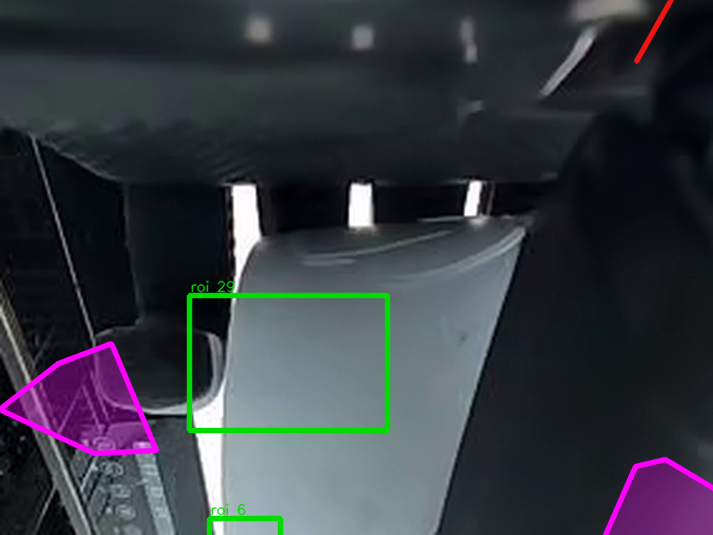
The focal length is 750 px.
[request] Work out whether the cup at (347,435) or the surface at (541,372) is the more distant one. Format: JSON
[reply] {"value": "cup at (347,435)"}
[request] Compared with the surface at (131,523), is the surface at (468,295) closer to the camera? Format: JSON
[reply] {"value": true}
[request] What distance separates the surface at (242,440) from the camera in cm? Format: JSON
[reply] {"value_cm": 9.1}
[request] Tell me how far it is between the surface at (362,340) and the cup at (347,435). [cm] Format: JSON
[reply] {"value_cm": 1.2}
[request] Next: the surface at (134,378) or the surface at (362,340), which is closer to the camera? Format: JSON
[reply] {"value": "surface at (362,340)"}
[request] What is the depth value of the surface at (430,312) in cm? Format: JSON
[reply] {"value_cm": 9.0}
